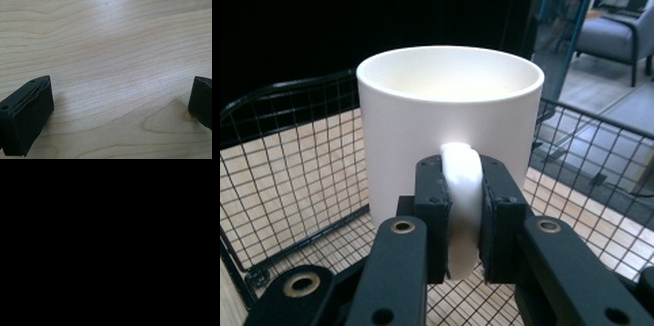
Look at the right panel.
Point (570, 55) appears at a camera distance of 174.2 cm.
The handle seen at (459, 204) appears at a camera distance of 8.4 cm.
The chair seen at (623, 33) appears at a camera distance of 277.5 cm.
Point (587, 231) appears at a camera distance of 32.9 cm.
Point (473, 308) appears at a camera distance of 24.5 cm.
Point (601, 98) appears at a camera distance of 244.1 cm.
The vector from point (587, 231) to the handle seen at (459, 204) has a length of 30.1 cm.
